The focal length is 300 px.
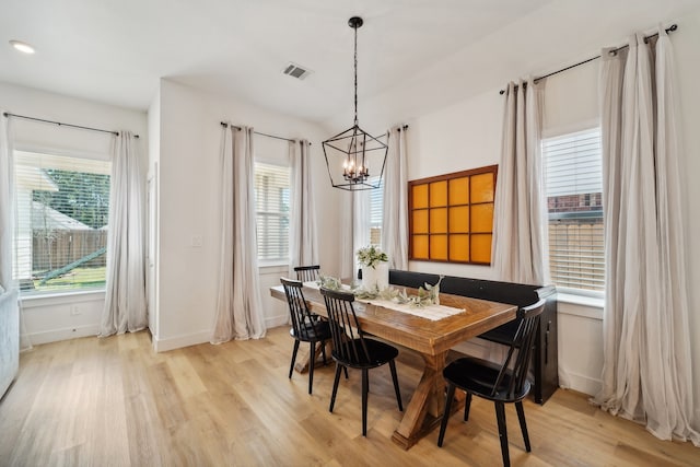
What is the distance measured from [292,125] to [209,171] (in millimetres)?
1450

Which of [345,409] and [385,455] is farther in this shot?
[345,409]

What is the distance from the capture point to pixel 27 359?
10.3ft

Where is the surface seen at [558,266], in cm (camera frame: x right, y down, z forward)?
(188, 30, 269)

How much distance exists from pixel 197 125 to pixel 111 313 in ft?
8.76

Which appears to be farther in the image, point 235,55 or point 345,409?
point 235,55

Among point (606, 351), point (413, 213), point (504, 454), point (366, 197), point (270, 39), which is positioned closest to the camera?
point (504, 454)

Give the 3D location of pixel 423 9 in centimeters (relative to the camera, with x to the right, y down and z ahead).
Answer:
(57, -175, 233)

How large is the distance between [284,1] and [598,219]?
9.96ft

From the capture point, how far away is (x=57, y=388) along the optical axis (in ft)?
8.35

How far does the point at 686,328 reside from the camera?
6.32 feet

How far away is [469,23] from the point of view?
2463mm

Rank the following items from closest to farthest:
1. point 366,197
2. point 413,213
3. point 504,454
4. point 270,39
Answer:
point 504,454, point 270,39, point 413,213, point 366,197

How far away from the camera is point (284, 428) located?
2041mm

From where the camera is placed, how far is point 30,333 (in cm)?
348

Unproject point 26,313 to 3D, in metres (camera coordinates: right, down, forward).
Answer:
(-3.76, 0.93, 3.47)

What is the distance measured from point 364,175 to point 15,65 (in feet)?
12.2

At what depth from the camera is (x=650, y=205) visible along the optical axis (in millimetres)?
2016

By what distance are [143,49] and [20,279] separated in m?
3.04

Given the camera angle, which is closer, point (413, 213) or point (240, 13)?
point (240, 13)

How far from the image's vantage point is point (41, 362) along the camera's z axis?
305 centimetres

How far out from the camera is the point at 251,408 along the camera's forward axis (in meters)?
2.28

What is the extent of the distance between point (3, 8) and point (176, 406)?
3.30 meters
